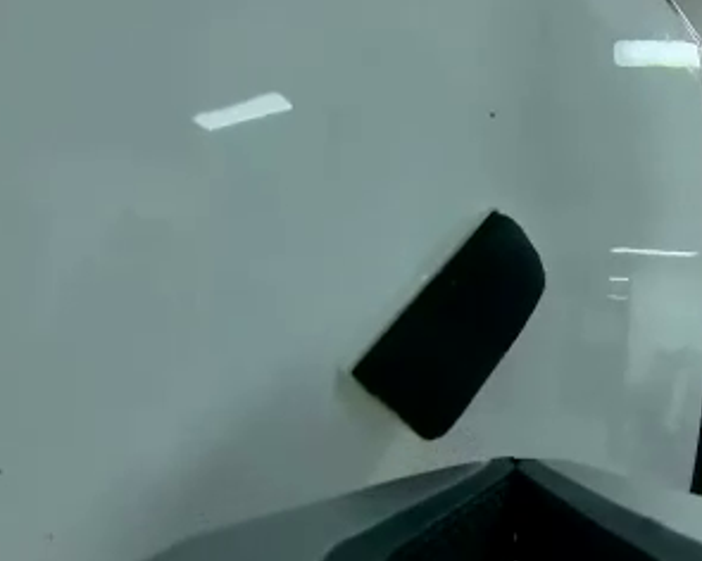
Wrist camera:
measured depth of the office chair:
Not visible.
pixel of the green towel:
Can't see any green towel.
